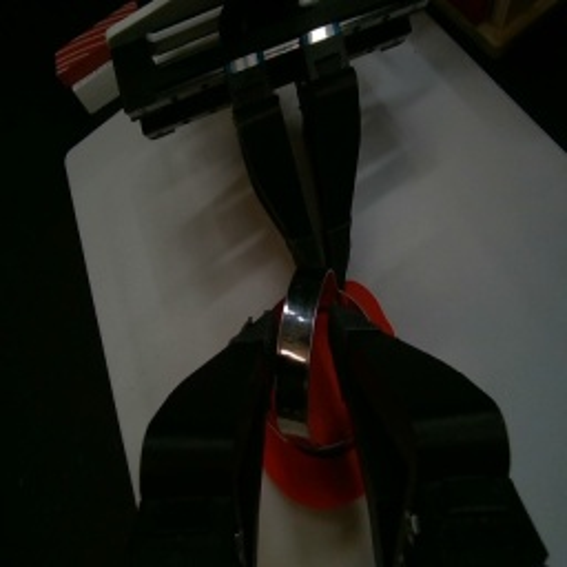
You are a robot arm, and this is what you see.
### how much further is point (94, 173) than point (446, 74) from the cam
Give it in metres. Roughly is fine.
0.05 m

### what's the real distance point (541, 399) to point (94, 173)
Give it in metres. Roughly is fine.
0.30 m

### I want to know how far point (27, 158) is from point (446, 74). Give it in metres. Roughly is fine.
0.32 m

